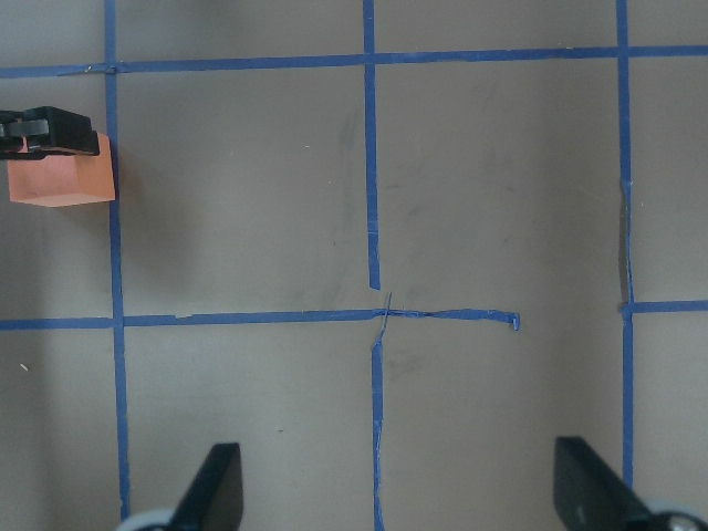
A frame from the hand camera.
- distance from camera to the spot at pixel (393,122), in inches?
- Around 18.8 inches
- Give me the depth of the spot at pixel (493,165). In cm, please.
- Around 47.8 centimeters
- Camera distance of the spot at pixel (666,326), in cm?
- Around 48.3 centimeters
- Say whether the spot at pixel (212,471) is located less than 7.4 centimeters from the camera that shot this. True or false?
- False
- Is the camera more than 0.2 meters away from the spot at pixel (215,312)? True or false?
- True
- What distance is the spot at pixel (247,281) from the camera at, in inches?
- Around 19.1 inches
